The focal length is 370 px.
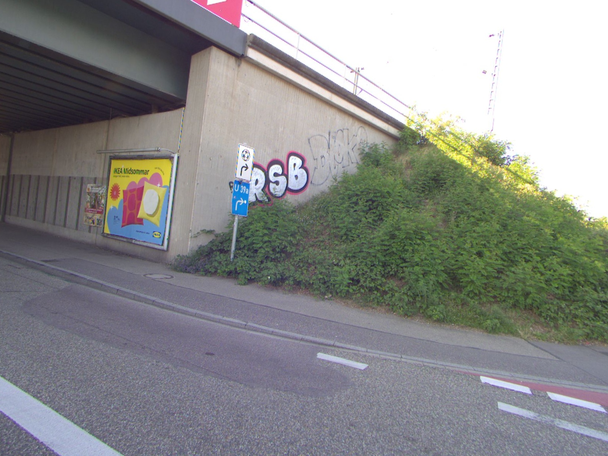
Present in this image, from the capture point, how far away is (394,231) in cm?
950

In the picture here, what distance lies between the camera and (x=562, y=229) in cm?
1019

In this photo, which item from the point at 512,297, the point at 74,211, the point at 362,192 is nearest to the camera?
the point at 512,297

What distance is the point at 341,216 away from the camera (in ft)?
34.5

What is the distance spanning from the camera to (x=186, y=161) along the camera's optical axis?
1075 centimetres

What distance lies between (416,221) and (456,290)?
1910mm

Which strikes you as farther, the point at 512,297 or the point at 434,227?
the point at 434,227

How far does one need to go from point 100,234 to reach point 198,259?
211 inches

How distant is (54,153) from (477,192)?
16.8 meters

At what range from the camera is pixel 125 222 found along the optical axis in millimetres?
12127

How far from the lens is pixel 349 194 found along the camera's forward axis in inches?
445

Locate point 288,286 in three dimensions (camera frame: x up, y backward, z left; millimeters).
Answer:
(-1339, -8871, 375)

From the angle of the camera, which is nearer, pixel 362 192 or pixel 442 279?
pixel 442 279

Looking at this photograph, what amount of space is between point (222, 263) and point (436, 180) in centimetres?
797

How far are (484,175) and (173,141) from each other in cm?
998

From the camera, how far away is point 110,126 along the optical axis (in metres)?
13.4

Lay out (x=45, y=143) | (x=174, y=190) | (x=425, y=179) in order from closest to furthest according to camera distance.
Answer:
(x=174, y=190)
(x=425, y=179)
(x=45, y=143)

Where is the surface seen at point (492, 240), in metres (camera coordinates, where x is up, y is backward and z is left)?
(-0.29, -9.08, -4.48)

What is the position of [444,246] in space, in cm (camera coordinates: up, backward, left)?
(-40, -862, -318)

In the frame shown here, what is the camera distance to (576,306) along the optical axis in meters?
8.26

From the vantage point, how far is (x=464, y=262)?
27.9 feet

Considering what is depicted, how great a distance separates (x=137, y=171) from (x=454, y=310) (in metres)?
10.0
